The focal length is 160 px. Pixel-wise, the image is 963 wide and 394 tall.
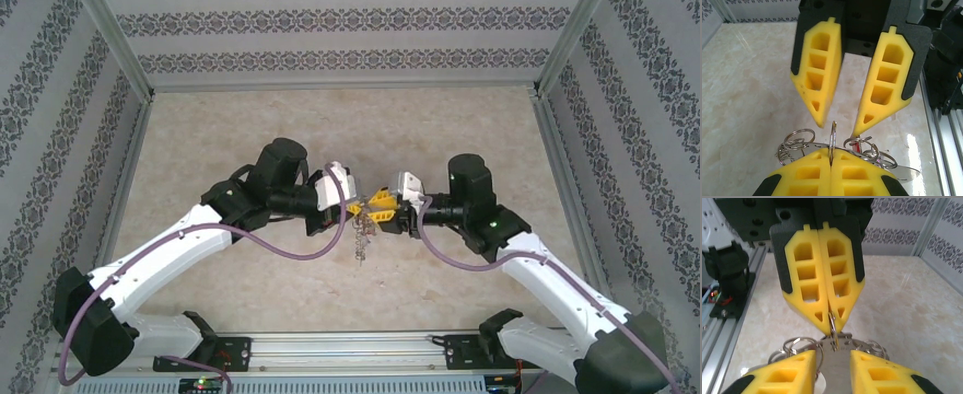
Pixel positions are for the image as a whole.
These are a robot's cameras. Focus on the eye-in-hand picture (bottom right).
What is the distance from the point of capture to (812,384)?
0.286 ft

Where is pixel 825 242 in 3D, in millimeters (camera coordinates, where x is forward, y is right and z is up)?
(93, -4, 32)

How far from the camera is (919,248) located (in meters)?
0.802

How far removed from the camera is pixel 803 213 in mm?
92

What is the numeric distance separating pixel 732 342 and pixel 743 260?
0.194 meters

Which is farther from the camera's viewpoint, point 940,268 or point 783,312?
point 940,268

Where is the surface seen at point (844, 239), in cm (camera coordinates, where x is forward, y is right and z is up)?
(9.5, 0.7, 3.4)

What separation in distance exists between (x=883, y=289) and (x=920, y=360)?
25.7 centimetres

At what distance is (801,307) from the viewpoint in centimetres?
9.3

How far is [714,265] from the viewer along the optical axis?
36.0 centimetres

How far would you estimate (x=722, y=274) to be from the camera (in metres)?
0.368

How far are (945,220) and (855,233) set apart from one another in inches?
31.42

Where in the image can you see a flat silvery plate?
(839, 369)

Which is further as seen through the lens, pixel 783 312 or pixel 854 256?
pixel 783 312

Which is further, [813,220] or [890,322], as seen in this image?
[890,322]

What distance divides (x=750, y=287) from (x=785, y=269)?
457mm

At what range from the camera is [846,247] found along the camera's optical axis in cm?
9.6

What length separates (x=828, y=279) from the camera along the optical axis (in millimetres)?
95
